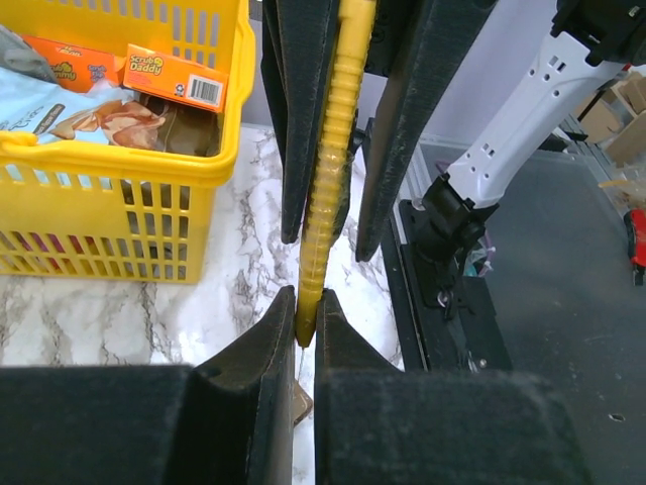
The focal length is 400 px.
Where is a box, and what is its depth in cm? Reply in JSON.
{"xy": [167, 76], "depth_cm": 41.8}
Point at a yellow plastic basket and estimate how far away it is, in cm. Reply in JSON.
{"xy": [91, 211], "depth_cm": 34.9}
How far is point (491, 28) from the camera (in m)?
0.675
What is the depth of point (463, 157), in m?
0.469
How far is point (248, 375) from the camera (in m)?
0.071
